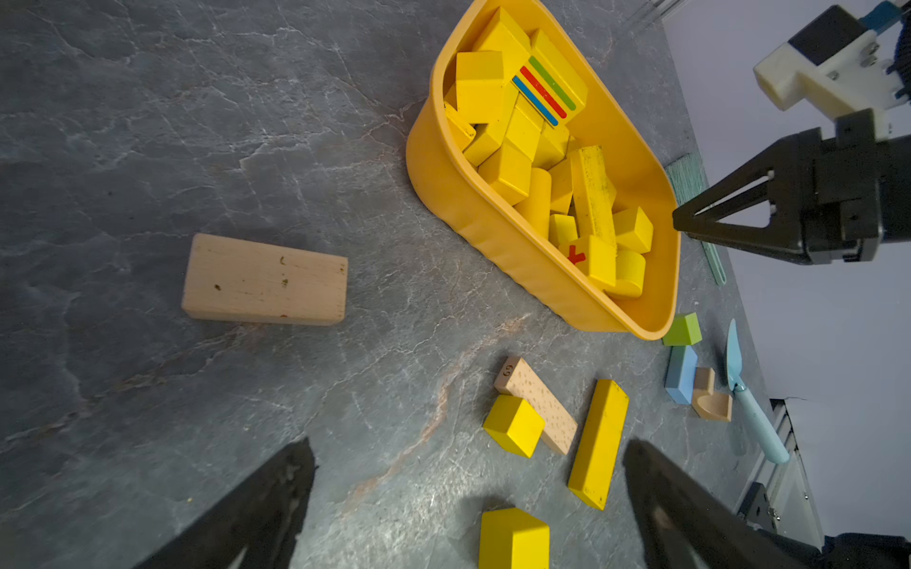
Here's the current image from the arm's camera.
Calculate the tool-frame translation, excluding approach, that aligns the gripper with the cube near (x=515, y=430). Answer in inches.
Shift 1.4 inches right and 3.2 inches down.
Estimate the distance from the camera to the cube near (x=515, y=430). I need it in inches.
Somewhere near 7.9 inches.
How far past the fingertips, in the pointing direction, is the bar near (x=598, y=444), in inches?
4.3 inches forward.
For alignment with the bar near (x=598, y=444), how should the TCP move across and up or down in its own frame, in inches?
Move 4.4 inches right and 5.4 inches down.
